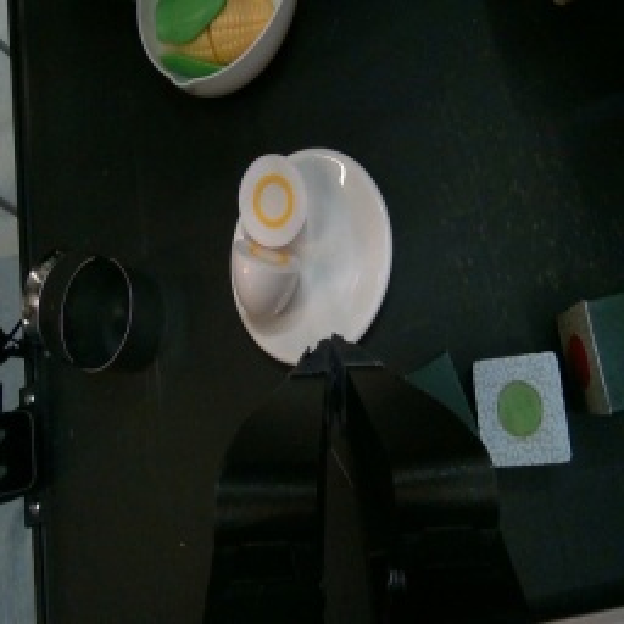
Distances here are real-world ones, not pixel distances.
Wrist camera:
A straight line from point (571, 476) to point (432, 483) would be 0.17 meters long.
Point (452, 517) is at a depth of 0.07 meters.
The difference in camera distance, point (369, 110) minus point (432, 483), is 0.18 meters.
The distance from the camera to point (571, 476) is 0.19 meters.
